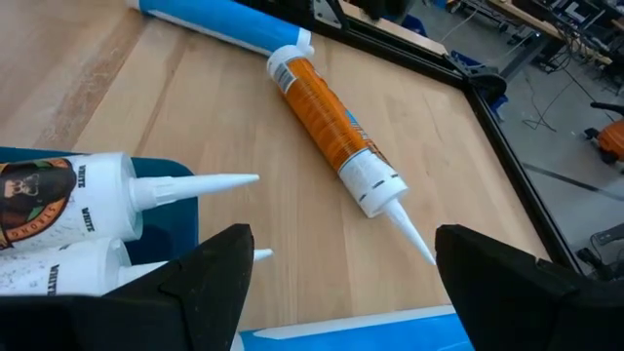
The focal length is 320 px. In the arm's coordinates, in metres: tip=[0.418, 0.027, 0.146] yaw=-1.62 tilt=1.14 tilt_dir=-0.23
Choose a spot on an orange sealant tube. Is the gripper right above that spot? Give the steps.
Orange sealant tube: at (373, 181)
Going straight down, the gripper lands at: (261, 330)
Offset right in the image ≈ 0.087 m
Offset up in the image ≈ 0.132 m
Image right, in the arm's axes = (cos(yaw), sin(yaw)) = (cos(-1.62), sin(-1.62)) = (-0.049, -0.999)
Image up, in the arm's axes = (-sin(yaw), cos(yaw)) = (0.999, -0.049)
Move = offset right × image right + offset up × image up = 0.087 × (-0.049, -0.999) + 0.132 × (0.999, -0.049) = (0.128, -0.093) m
Target = tip + move = (0.418, 0.027) + (0.128, -0.093) = (0.546, -0.066) m
Length of the move = √(0.128² + (-0.093)²) = 0.158 m
Lined up (within 0.02 m)? 0.158 ≥ 0.02, so no
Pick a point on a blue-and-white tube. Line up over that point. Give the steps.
Blue-and-white tube: at (221, 19)
Going straight down, the gripper lands at: (261, 330)
Offset right in the image ≈ -0.090 m
Offset up in the image ≈ 0.319 m
Image right, in the arm's axes = (cos(yaw), sin(yaw)) = (cos(-1.62), sin(-1.62)) = (-0.049, -0.999)
Image up, in the arm's axes = (-sin(yaw), cos(yaw)) = (0.999, -0.049)
Move = offset right × image right + offset up × image up = -0.090 × (-0.049, -0.999) + 0.319 × (0.999, -0.049) = (0.323, 0.074) m
Target = tip + move = (0.418, 0.027) + (0.323, 0.074) = (0.741, 0.101) m
Length of the move = √(0.323² + 0.074²) = 0.331 m
Already lined up (within 0.02 m)? 0.331 ≥ 0.02, so no
